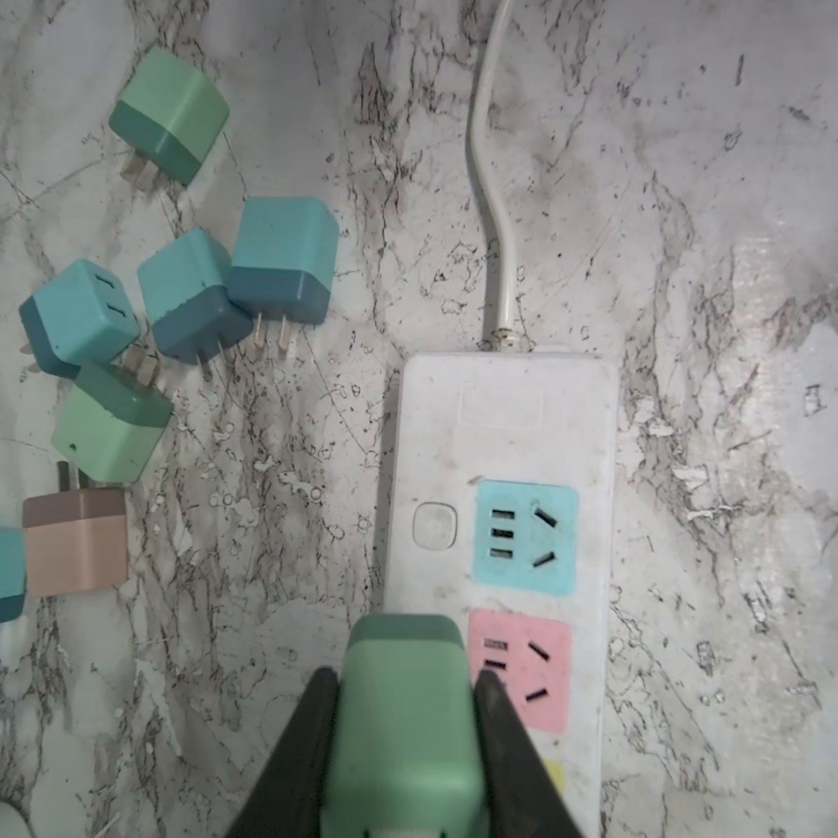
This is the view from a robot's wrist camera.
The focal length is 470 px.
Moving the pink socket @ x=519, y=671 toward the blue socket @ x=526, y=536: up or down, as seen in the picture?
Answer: up
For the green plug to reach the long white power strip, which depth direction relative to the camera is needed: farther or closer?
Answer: farther
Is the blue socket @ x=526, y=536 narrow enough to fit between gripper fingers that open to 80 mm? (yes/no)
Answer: yes
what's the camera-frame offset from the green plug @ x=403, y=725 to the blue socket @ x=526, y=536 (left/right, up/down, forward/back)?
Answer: right 43 mm, up 11 mm, forward 85 mm
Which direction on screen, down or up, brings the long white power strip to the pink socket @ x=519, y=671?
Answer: down
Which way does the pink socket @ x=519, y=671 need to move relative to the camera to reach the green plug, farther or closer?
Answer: closer
